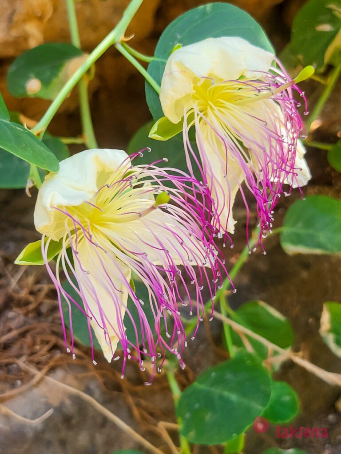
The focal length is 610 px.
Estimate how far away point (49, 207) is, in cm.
12.6
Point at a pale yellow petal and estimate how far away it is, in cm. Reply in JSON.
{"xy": [73, 185], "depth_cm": 12.8}
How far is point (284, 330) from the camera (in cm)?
21.0
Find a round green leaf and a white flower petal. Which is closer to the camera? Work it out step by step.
Round green leaf: at (198, 33), depth ≈ 16.0 cm
White flower petal: at (208, 65), depth ≈ 13.2 cm
Compare the depths: 13.2 < 16.0
Answer: white flower petal
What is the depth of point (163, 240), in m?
0.146
